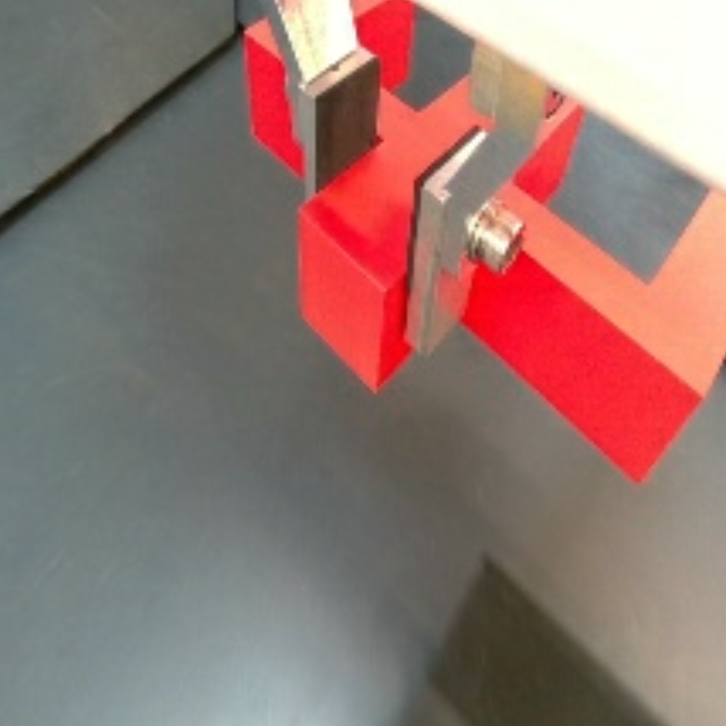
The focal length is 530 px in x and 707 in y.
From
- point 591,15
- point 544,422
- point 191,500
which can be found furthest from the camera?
point 544,422

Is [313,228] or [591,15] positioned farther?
[313,228]

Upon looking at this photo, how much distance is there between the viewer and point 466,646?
17.3 cm

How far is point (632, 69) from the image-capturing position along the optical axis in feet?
0.205

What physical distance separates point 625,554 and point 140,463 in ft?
0.659

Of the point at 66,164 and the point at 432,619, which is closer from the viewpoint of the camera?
the point at 432,619

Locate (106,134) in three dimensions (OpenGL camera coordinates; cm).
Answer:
(-15.5, 10.4, -31.7)

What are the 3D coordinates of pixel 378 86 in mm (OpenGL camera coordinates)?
(4, 59, -152)

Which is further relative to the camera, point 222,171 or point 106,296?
point 222,171

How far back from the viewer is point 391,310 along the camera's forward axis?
5.60 inches

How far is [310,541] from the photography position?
0.210 meters

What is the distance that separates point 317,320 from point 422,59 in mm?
190

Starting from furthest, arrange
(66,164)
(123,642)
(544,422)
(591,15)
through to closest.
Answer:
(66,164) > (544,422) > (123,642) > (591,15)

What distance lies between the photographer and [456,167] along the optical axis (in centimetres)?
12.2

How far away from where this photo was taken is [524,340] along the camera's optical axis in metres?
0.156

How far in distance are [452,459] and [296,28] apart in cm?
14.4

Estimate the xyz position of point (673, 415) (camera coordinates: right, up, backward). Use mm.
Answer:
(77, -10, -133)

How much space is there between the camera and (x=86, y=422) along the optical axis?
0.231m

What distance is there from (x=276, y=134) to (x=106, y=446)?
0.123 meters

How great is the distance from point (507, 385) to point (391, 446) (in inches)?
2.33

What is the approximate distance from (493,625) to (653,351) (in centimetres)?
8.0

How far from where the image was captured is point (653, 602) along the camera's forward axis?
0.203 metres

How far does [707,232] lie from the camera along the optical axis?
15.6 centimetres
